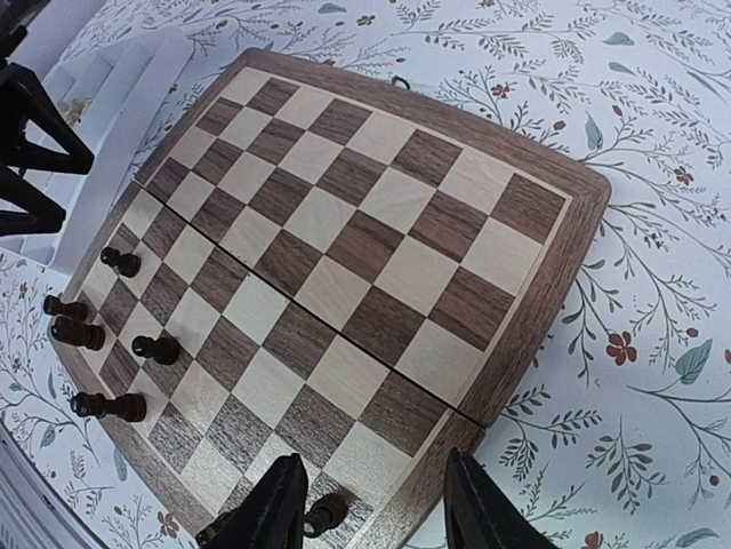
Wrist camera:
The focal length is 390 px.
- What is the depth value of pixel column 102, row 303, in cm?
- roughly 22.5 cm
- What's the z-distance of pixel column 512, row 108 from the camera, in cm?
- roughly 23.1 cm
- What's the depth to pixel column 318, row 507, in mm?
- roughly 151 mm
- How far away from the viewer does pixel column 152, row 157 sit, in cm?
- roughly 25.6 cm
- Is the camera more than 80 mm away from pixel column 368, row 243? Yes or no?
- yes
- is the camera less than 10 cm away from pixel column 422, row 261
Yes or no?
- no
